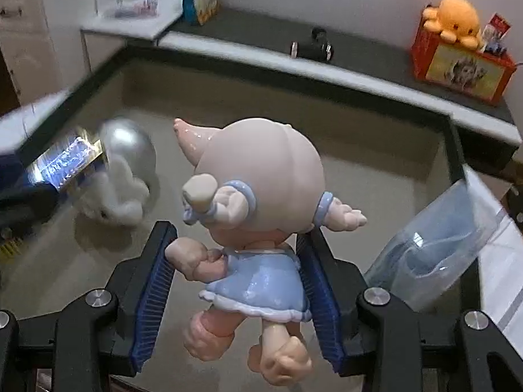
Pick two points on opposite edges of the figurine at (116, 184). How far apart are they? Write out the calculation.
True span ≈ 6.6 cm
Edges: (104, 223), (136, 124)
Span in pixels = √((136 − 104)² + (223 − 124)²) = 104 px
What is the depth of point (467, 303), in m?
0.138
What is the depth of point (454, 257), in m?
0.120
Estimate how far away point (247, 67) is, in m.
0.271
